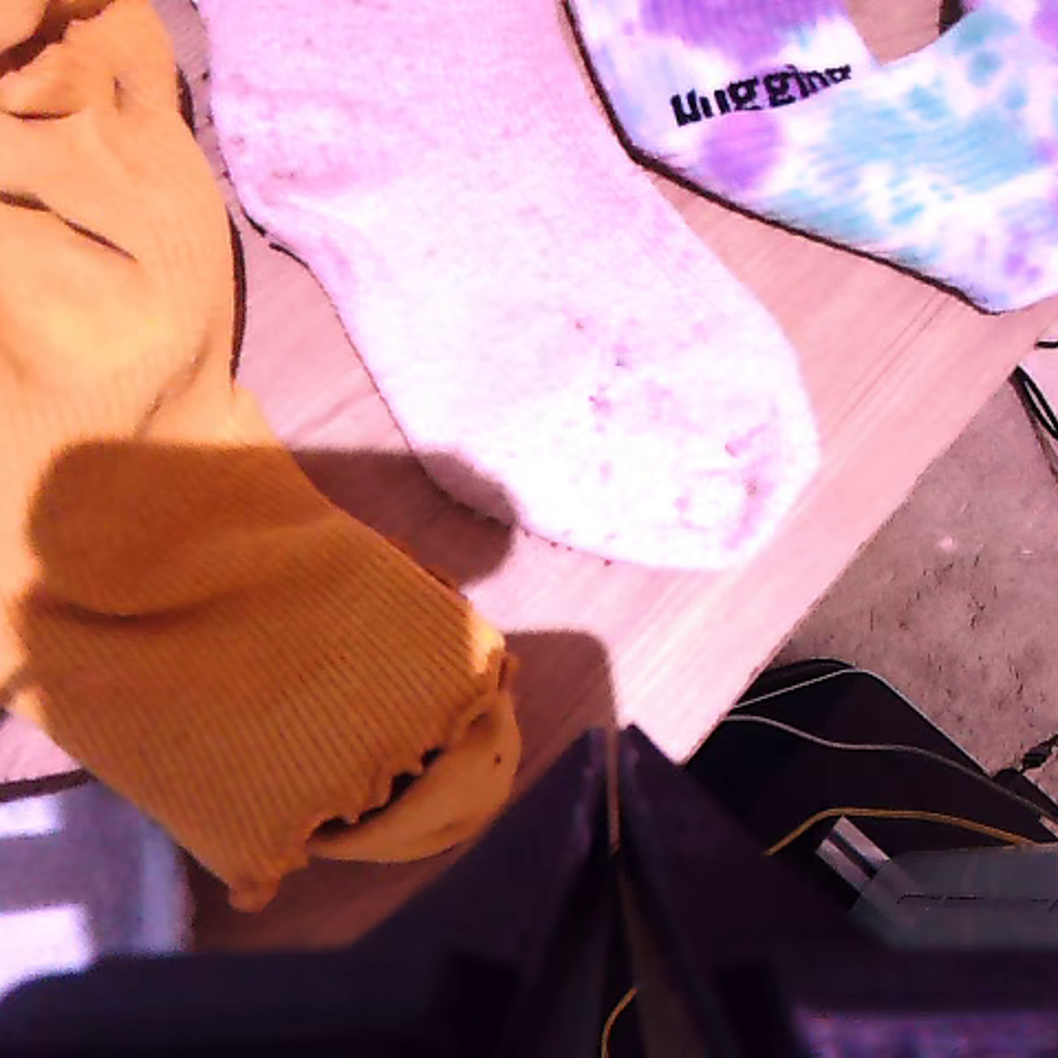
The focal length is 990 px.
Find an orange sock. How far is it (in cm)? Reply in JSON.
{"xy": [133, 563], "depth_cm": 19.5}
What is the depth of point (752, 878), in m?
0.090
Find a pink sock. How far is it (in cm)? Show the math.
Location: (549, 331)
Endpoints: (361, 355), (634, 168)
Span in the image = sqrt((634 - 361)^2 + (355 - 168)^2) = 331 px
True span ≈ 7.7 cm
Depth = focal length * true span / span in the image = 990 * 7.7 / 331 = 23.0 cm
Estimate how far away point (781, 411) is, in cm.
24.0
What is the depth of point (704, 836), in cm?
9.9
